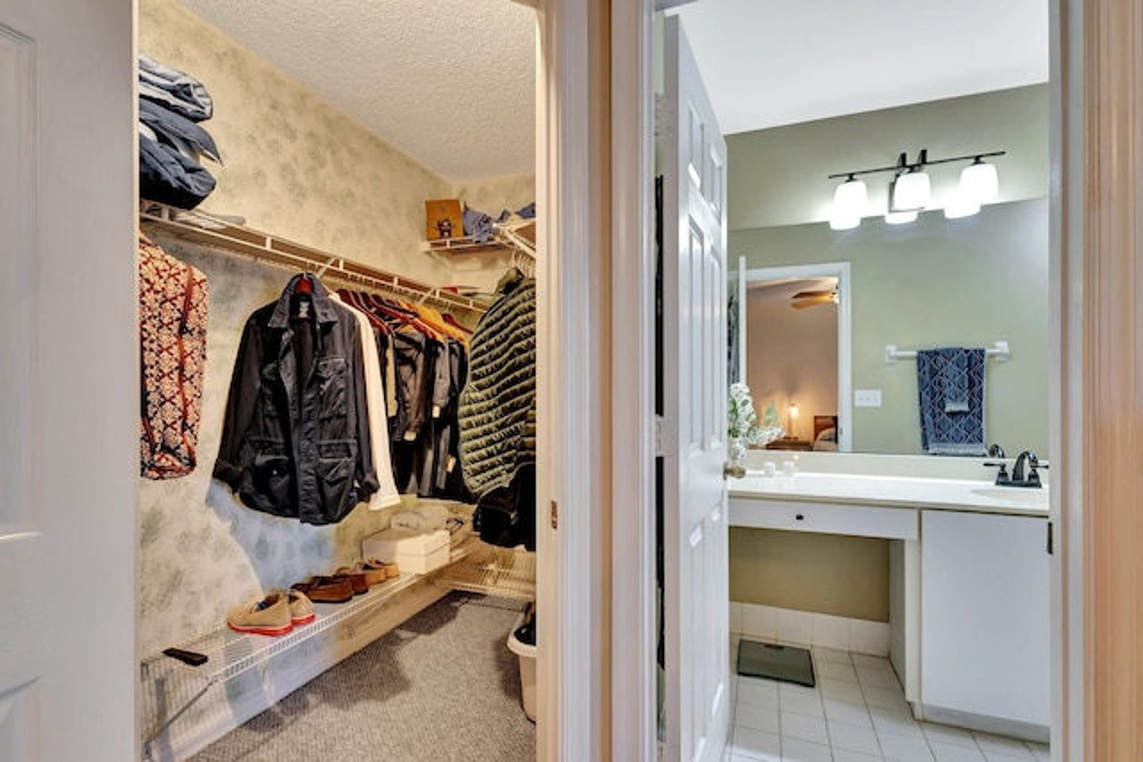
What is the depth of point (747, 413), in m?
2.44
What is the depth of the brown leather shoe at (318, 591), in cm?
205.7
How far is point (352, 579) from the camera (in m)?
2.16
